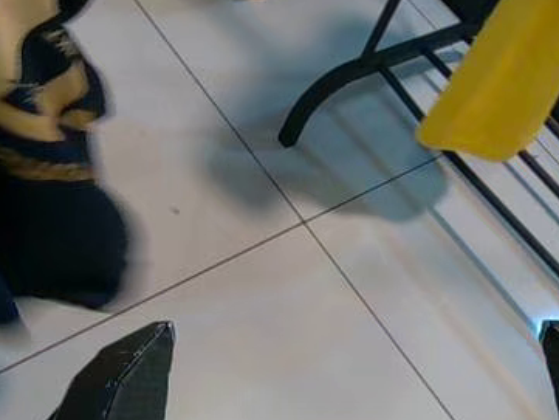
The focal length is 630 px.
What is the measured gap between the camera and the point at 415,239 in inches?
37.76

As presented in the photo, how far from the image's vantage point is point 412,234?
3.155ft

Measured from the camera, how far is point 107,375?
0.285 feet

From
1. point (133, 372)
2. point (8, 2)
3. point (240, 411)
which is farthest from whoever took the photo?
point (240, 411)

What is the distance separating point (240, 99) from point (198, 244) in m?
0.288

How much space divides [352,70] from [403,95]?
0.159 m

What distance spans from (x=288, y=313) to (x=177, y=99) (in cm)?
38.7

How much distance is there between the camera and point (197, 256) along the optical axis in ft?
2.771

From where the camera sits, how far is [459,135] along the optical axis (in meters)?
0.827

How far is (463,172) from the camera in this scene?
3.488 ft

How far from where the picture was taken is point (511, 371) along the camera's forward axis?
0.864 meters

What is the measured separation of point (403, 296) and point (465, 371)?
0.133m

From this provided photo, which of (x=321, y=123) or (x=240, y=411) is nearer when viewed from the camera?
(x=240, y=411)

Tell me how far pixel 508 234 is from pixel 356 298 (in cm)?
31.6

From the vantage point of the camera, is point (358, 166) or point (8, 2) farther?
point (358, 166)

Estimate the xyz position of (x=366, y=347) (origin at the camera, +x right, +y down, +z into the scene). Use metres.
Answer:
(0.115, 0.183, 0.828)

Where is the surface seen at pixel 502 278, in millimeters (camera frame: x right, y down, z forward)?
(344, 105, 959)

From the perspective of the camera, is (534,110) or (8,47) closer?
(8,47)

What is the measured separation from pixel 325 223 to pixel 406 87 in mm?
373

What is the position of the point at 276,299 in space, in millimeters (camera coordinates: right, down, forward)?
(-4, 120, 836)

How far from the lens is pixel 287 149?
3.275ft

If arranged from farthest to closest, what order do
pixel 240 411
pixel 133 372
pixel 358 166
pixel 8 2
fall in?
pixel 358 166, pixel 240 411, pixel 8 2, pixel 133 372

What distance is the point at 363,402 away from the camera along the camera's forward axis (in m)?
0.784
